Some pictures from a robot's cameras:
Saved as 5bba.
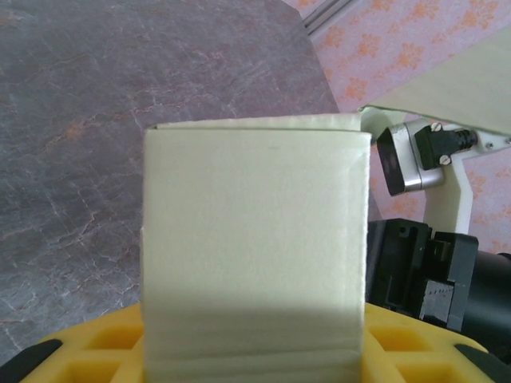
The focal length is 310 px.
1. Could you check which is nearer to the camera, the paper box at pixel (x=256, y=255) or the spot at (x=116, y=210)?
paper box at pixel (x=256, y=255)
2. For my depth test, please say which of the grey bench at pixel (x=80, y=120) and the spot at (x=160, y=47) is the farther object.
spot at (x=160, y=47)
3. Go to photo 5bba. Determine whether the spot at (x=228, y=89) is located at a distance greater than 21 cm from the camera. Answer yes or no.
Yes
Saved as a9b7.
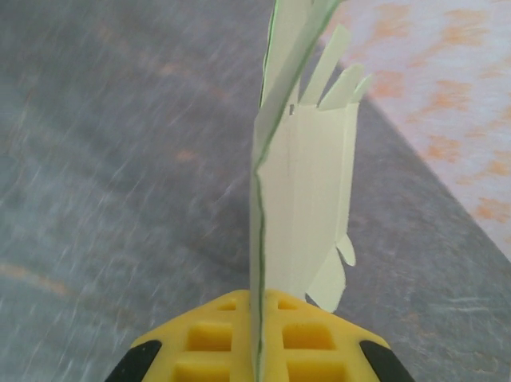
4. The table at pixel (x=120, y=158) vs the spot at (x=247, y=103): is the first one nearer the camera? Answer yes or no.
Yes
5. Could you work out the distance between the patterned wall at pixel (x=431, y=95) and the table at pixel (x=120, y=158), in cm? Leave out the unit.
46.0
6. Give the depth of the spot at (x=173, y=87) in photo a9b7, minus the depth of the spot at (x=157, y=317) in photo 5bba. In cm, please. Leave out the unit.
30.6
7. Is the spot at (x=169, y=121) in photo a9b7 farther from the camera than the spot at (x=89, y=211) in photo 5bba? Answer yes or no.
Yes
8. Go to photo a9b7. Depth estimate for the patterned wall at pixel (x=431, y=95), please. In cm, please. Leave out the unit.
48.5
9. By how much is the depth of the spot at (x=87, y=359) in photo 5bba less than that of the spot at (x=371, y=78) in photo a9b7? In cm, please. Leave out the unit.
46.6
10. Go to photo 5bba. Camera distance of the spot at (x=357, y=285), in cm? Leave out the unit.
5.9
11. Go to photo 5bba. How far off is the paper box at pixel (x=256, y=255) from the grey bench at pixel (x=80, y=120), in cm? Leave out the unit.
26.5
